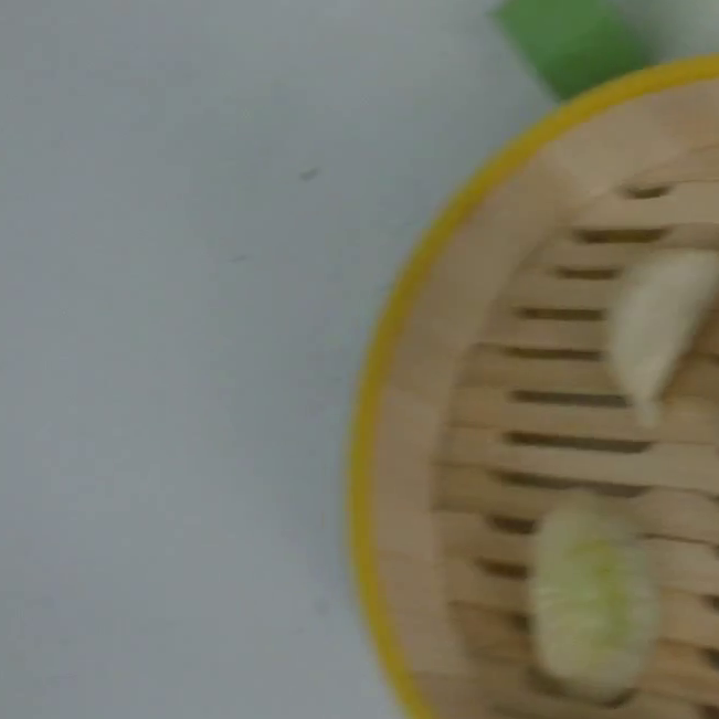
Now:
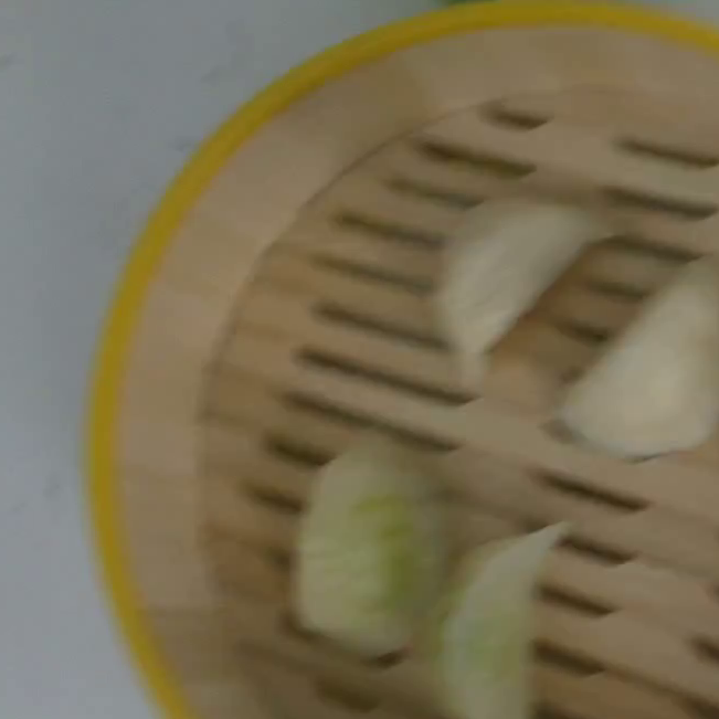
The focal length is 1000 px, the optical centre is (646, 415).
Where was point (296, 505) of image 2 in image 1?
[524, 571]
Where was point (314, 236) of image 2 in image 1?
[502, 334]
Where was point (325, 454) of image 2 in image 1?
[539, 517]
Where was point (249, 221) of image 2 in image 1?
[445, 334]
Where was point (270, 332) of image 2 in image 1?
[479, 424]
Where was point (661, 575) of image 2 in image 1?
out of view
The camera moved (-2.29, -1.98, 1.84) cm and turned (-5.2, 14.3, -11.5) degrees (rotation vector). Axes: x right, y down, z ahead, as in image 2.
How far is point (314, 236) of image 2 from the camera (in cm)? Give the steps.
Match in image 1: (502, 334)
Lens distortion: small
With the camera's turn undone = (502, 334) rotated by (5.2, -14.3, 11.5) degrees = (261, 177)
Shift in y = 177 - 236 = -59 px
Pixels from centre = 177 - 415 = -238 px
Depth = (focal length × move down - pixels from centre × move ahead) / shift = (1000 × (-1.98) - (-238) × 1.84) / (-59) = (-1980 - (-437.92)) / (-59) = -1542.08 / (-59) = 26.1 cm
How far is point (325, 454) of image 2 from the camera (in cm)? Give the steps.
Match in image 1: (539, 517)
Lens distortion: small
With the camera's turn undone = (539, 517) rotated by (5.2, -14.3, 11.5) degrees = (266, 379)
Shift in y = 379 - 454 = -75 px
Pixels from centre = 379 - 415 = -36 px
Depth = (focal length × move down - pixels from centre × move ahead) / shift = (1000 × (-1.98) - (-36) × 1.84) / (-75) = (-1980 - (-66.24)) / (-75) = -1913.76 / (-75) = 25.5 cm
